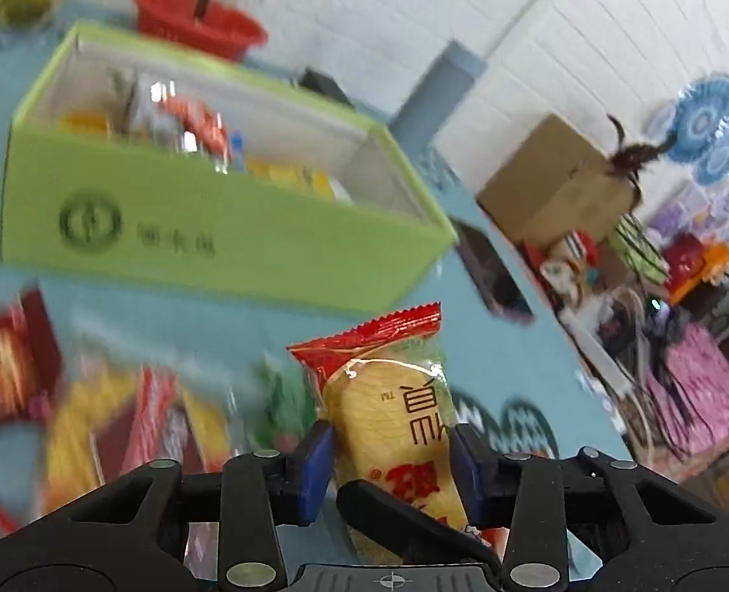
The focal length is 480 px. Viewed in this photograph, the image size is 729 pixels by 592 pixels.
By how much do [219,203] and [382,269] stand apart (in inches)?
4.96

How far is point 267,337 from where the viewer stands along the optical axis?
0.298m

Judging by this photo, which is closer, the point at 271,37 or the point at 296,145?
the point at 296,145

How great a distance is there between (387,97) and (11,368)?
2.447 feet

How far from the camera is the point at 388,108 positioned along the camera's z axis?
79.9 centimetres

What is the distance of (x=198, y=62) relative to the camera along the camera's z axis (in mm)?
320

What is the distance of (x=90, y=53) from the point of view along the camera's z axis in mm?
278

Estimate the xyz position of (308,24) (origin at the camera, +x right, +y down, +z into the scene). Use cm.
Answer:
(-8.9, -40.9, 64.3)

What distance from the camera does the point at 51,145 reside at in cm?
17.9

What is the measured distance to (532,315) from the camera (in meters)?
0.533

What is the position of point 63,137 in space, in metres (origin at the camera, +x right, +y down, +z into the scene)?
(-0.136, -0.072, 0.179)

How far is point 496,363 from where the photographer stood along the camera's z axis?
43.1 centimetres

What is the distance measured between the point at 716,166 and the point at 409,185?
137.3 centimetres

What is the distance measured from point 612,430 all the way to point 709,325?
2.503 m

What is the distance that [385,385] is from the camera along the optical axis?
0.152 metres

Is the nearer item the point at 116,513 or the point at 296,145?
the point at 116,513

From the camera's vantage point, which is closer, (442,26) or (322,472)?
(322,472)

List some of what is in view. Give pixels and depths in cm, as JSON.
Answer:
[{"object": "green box", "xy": [234, 253], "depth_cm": 27.3}]
